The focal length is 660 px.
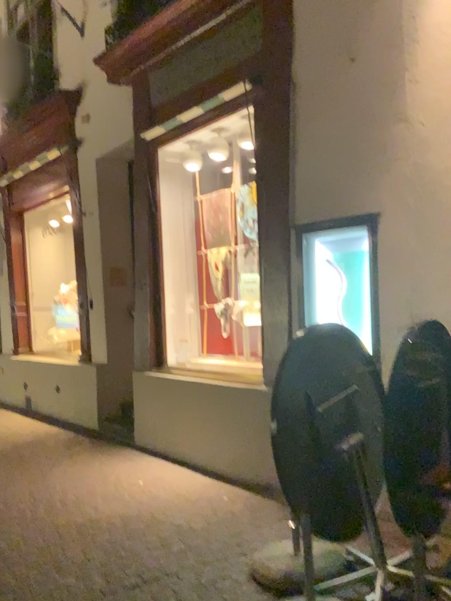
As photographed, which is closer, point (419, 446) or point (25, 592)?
point (419, 446)

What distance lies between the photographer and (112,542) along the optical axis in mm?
3792

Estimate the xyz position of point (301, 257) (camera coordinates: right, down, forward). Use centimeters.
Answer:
(51, -28, 441)

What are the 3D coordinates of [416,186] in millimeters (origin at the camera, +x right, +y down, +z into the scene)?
(1047, -625, 3669)

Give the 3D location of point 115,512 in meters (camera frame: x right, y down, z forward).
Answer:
(-0.73, 1.40, 4.30)

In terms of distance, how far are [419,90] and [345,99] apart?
1.69 ft

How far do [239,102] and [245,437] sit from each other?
244 cm

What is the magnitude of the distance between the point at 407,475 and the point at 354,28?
2.60m

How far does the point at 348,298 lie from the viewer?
412 cm

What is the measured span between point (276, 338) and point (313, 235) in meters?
0.74

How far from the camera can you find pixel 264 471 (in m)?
4.60

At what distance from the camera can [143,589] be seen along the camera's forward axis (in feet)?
10.4

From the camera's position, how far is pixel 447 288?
3.54 metres

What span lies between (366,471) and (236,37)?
10.6 feet

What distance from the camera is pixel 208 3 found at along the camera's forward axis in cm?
487

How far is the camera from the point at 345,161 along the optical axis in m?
4.03

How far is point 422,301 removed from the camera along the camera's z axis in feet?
11.9

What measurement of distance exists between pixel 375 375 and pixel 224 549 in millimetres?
1272

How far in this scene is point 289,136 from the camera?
4.41 metres
